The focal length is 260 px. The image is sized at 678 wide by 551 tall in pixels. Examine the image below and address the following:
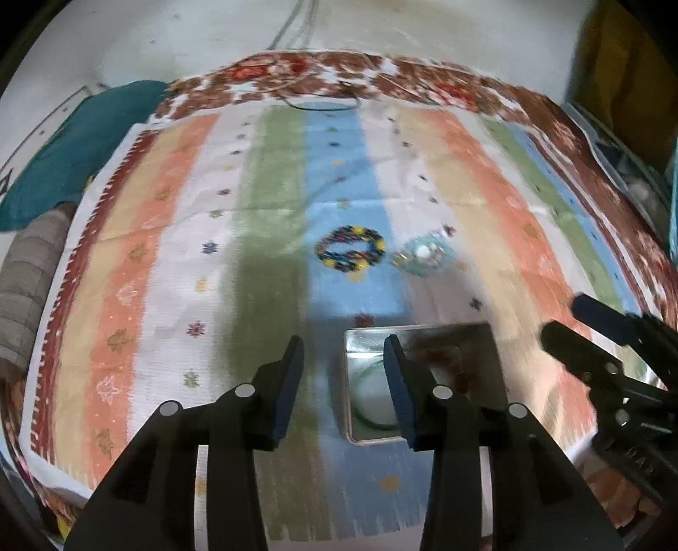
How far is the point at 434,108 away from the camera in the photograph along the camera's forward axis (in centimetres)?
59.2

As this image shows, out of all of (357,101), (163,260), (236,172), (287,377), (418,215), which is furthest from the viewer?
(357,101)

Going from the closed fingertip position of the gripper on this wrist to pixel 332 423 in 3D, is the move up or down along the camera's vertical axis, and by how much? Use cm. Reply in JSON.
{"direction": "down", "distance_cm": 10.0}

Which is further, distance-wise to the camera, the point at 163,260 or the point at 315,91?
the point at 315,91

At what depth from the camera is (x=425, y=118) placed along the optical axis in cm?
54.6

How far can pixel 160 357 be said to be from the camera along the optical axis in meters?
0.231

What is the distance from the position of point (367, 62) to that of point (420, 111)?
300mm

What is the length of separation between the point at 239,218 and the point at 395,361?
1.045ft

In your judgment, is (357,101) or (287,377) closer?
(287,377)

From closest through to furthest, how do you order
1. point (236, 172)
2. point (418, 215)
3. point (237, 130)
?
point (418, 215) → point (236, 172) → point (237, 130)

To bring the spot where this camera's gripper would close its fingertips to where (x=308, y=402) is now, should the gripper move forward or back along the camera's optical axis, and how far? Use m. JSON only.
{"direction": "forward", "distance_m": 0.097}

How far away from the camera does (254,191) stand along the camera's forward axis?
0.373 meters

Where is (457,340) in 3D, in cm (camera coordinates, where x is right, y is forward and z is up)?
(11.8, 24.5, -6.3)

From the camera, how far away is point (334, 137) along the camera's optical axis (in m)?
0.462

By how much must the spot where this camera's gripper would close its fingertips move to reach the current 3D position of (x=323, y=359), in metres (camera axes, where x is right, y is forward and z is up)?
(-0.020, 0.122, -0.045)

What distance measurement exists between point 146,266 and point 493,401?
0.447m

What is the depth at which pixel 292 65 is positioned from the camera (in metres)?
0.637

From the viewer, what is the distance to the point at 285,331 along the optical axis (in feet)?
0.869

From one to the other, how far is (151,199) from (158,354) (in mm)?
295

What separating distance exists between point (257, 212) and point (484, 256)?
331 mm

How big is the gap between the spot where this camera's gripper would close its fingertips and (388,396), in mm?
141

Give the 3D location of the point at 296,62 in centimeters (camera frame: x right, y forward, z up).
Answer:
(-15.7, 63.9, 73.1)

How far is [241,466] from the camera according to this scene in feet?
0.158

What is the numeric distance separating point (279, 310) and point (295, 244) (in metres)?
0.093

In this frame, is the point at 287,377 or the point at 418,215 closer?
the point at 287,377

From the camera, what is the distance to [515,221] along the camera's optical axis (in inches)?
14.99

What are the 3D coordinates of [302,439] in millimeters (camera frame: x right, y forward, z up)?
(-38, 207, -148)
